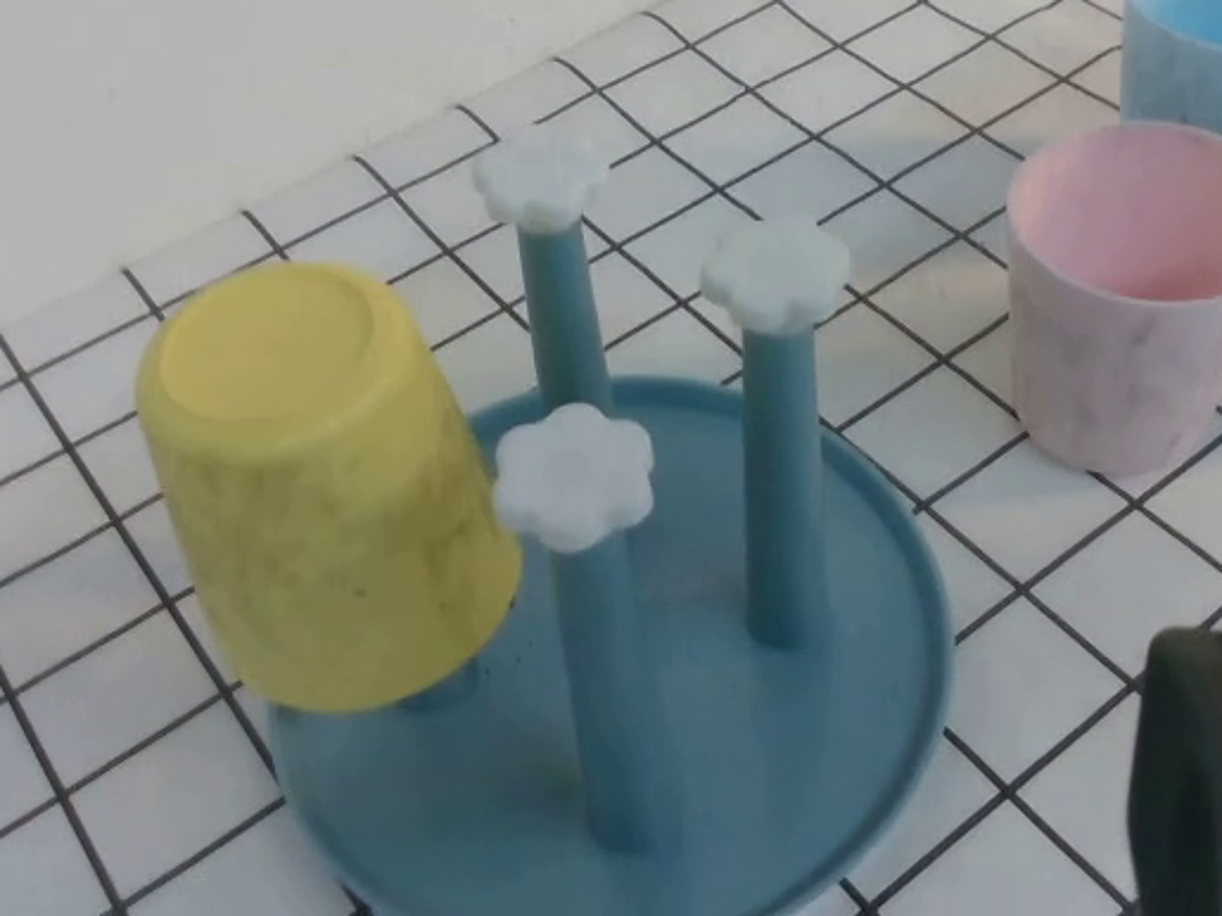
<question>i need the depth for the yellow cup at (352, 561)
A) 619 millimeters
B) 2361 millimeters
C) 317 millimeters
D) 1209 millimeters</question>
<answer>C) 317 millimeters</answer>
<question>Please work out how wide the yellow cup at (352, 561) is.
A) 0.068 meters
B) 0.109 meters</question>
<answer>A) 0.068 meters</answer>
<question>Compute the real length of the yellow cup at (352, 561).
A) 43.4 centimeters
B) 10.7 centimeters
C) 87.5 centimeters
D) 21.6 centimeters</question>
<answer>B) 10.7 centimeters</answer>
